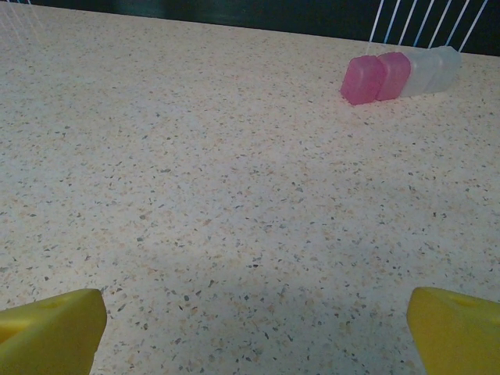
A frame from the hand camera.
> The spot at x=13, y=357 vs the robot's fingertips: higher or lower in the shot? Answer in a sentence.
The spot at x=13, y=357 is lower in the shot.
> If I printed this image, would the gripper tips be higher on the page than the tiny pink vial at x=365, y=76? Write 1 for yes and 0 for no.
0.
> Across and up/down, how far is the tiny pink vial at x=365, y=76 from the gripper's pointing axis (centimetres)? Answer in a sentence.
The in-plane displacement from the gripper axis to the tiny pink vial at x=365, y=76 amounts to 10.1 centimetres to the right and 4.3 centimetres up.
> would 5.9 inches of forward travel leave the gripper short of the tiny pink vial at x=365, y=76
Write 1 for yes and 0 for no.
1
